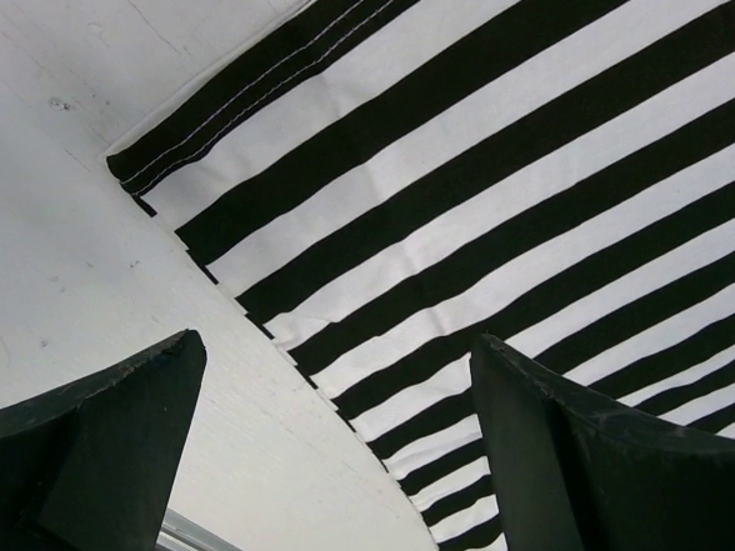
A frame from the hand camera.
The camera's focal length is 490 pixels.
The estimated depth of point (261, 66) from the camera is 6.8 inches.
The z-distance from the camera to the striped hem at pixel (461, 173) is 8.0 inches.
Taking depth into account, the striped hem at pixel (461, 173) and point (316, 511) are 8.5 inches apart.
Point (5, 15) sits 6.0 inches from the camera.
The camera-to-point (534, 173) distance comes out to 8.2 inches.
